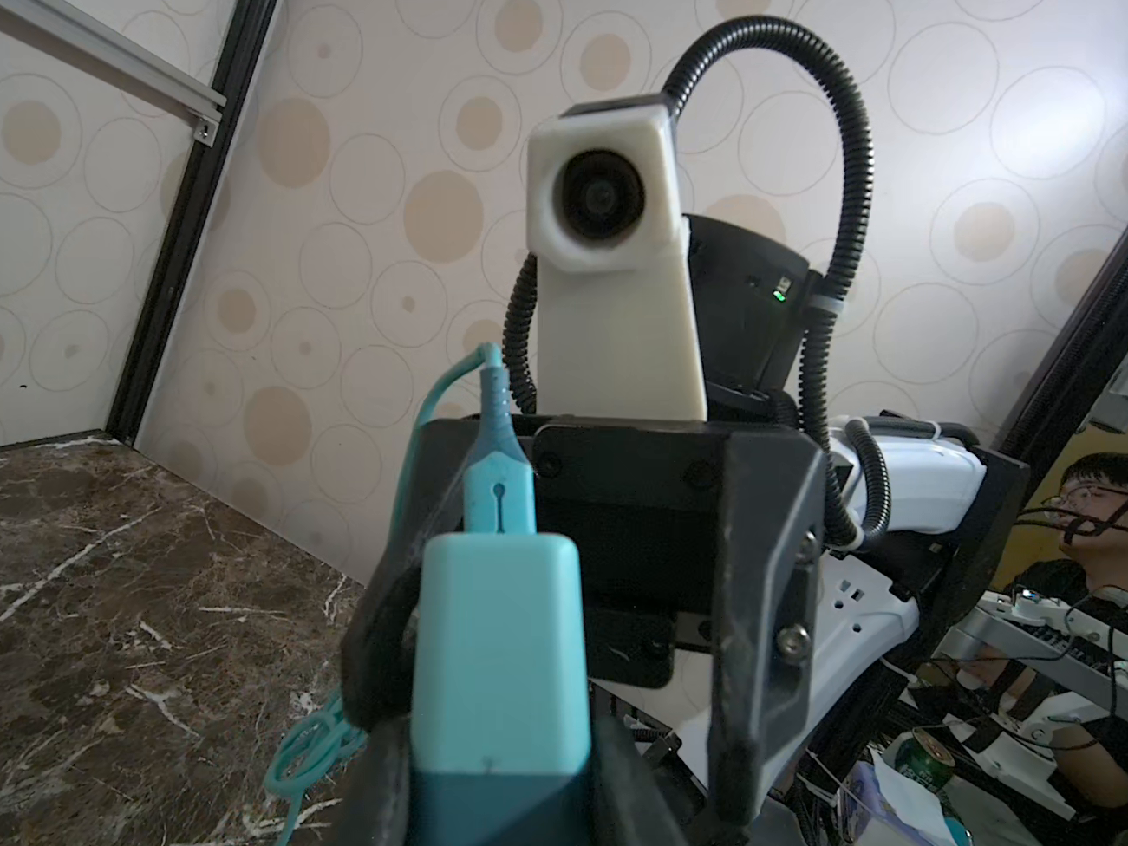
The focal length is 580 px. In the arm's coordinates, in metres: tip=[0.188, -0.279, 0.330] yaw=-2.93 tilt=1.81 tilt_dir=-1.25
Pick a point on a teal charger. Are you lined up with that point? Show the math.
Teal charger: at (499, 664)
Spot straight below the gripper: (490, 755)
Error right in the image ≈ -0.006 m
Error up in the image ≈ -0.004 m
Image right, in the arm's axes = (cos(yaw), sin(yaw)) = (cos(-2.93), sin(-2.93)) = (-0.978, -0.210)
Image up, in the arm's axes = (-sin(yaw), cos(yaw)) = (0.210, -0.978)
Move = error right × image right + error up × image up = -0.006 × (-0.978, -0.210) + (-0.004) × (0.210, -0.978) = (0.005, 0.005) m
New position = tip + move = (0.188, -0.279) + (0.005, 0.005) = (0.193, -0.274) m
Length of the move = √(0.005² + 0.005²) = 0.007 m
Lined up (within 0.02 m)? 0.007 < 0.02, so yes
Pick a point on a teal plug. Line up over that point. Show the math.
Teal plug: at (497, 504)
Spot straight below the gripper: (490, 755)
Error right in the image ≈ -0.013 m
Error up in the image ≈ 0.022 m
Image right, in the arm's axes = (cos(yaw), sin(yaw)) = (cos(-2.93), sin(-2.93)) = (-0.978, -0.210)
Image up, in the arm's axes = (-sin(yaw), cos(yaw)) = (0.210, -0.978)
Move = error right × image right + error up × image up = -0.013 × (-0.978, -0.210) + 0.022 × (0.210, -0.978) = (0.017, -0.019) m
New position = tip + move = (0.188, -0.279) + (0.017, -0.019) = (0.205, -0.298) m
Length of the move = √(0.017² + (-0.019)²) = 0.025 m
Lined up before moving (within 0.02 m)? 0.025 ≥ 0.02, so no
